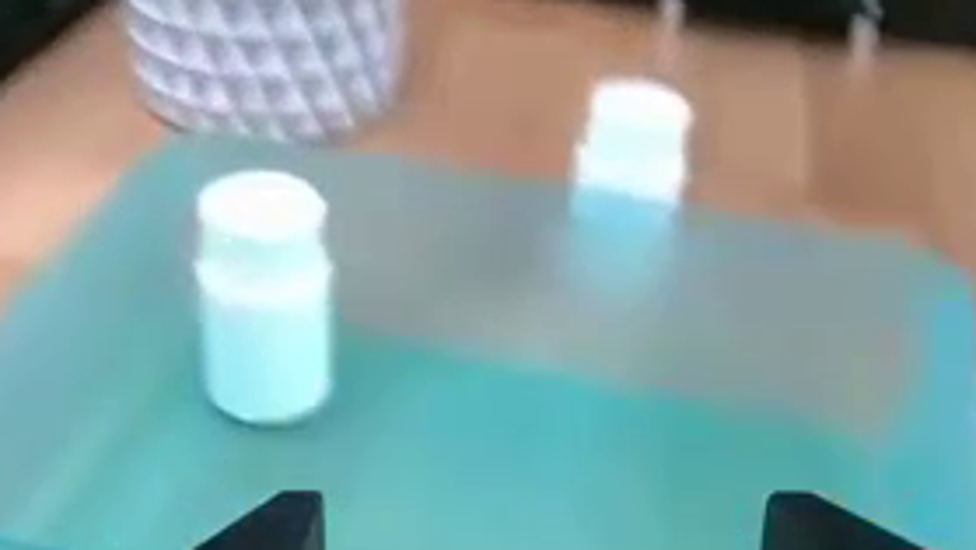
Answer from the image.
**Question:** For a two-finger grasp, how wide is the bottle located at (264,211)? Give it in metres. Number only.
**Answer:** 0.038

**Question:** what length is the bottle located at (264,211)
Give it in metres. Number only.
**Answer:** 0.078

